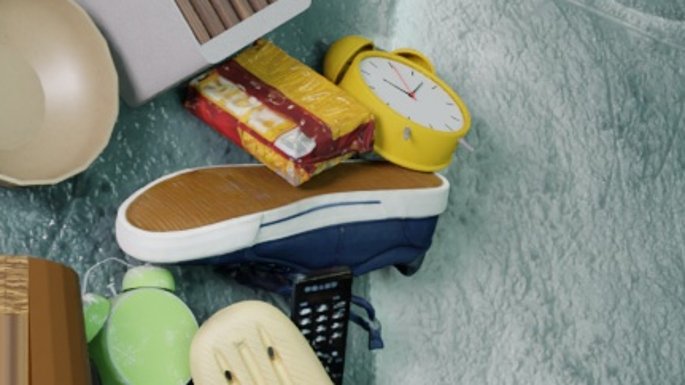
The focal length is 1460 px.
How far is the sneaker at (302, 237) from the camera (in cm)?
112.9
